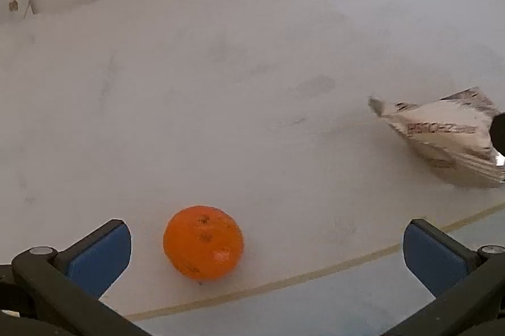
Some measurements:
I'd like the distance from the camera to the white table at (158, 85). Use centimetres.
29.7 centimetres
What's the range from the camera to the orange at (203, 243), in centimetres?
18.1 centimetres
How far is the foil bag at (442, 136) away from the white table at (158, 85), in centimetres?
19.3 centimetres
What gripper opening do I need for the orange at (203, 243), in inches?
1.5 inches
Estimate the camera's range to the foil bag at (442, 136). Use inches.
8.6 inches
